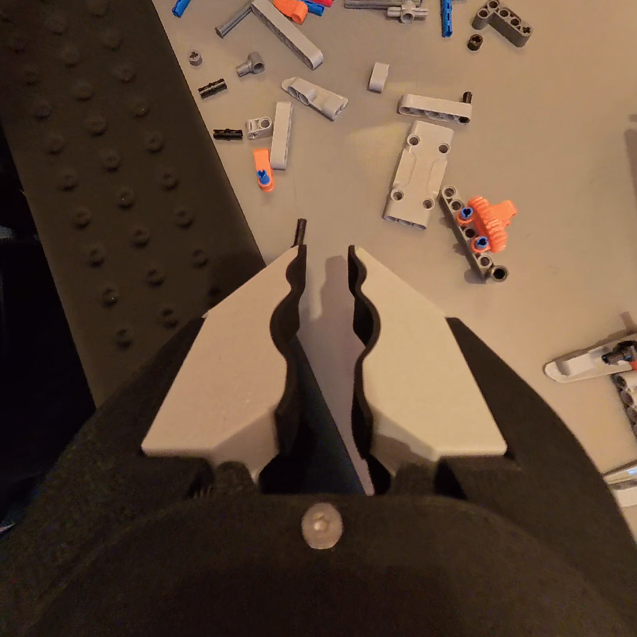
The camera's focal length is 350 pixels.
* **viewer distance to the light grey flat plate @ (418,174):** 0.177 m
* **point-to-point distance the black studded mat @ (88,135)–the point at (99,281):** 0.077 m
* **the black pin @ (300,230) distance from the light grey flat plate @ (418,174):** 0.069 m
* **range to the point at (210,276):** 0.170 m
